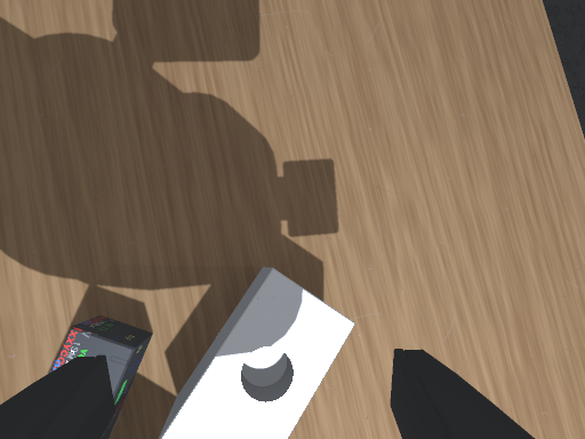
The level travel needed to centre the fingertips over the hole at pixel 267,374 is 0.016 m.
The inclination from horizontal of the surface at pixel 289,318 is 0 degrees.
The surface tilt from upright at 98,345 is 89 degrees.
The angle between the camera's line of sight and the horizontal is 78 degrees.
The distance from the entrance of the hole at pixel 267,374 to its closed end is 0.018 m.
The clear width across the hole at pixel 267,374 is 0.021 m.
